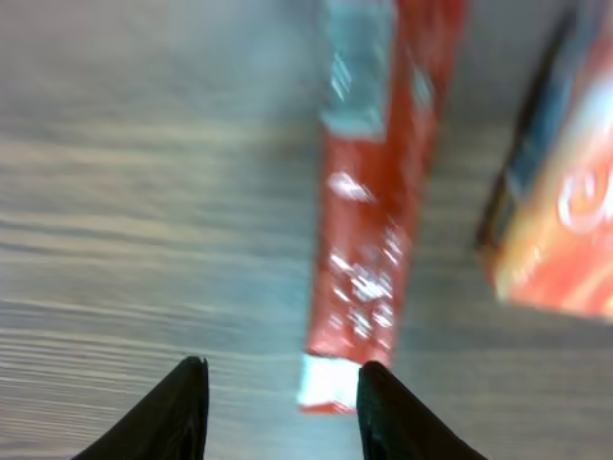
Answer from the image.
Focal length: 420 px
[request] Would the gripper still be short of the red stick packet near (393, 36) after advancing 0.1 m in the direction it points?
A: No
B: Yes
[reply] A
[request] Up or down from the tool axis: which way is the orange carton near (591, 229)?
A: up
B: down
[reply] A
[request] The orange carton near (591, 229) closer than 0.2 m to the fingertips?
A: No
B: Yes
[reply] B
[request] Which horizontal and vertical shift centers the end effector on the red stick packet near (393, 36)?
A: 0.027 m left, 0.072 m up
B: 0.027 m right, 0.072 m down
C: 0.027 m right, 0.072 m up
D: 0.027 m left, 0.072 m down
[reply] C
